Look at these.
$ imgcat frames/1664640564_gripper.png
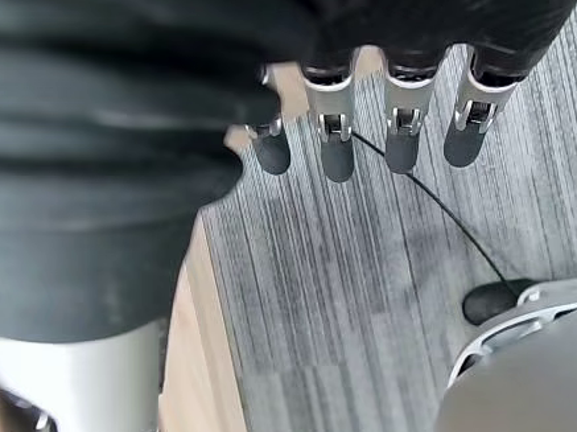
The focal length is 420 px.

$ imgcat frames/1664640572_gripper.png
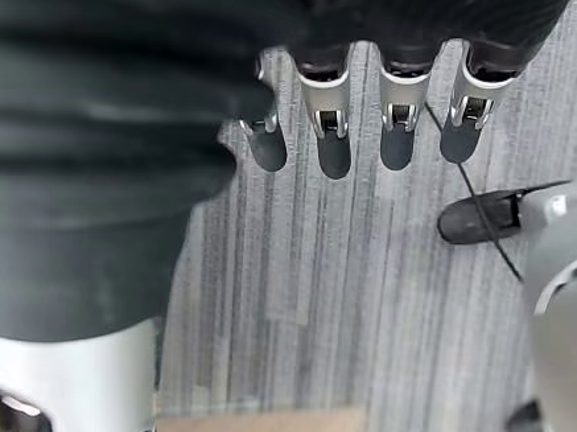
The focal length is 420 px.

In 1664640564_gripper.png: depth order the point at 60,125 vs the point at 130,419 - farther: The point at 130,419.
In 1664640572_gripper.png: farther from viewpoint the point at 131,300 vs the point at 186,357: The point at 186,357.
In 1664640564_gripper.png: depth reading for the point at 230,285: 71.9 cm.
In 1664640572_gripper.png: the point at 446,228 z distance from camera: 57.5 cm.
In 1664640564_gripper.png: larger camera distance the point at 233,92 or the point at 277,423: The point at 277,423.
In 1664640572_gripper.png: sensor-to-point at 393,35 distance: 8.8 cm.
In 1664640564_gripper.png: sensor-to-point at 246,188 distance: 71.2 cm.
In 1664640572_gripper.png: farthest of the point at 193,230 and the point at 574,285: The point at 193,230.
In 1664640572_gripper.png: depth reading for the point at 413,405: 61.1 cm.
